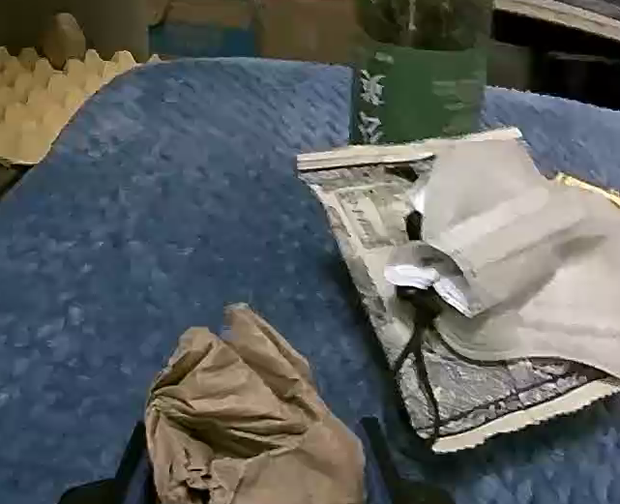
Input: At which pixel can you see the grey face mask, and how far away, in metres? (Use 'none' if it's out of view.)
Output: (x=536, y=266), 0.171 meters
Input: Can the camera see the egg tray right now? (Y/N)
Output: Y
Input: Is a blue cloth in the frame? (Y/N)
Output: Y
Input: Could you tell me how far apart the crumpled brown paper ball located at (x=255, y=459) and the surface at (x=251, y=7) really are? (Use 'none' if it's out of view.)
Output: The distance is about 0.705 meters.
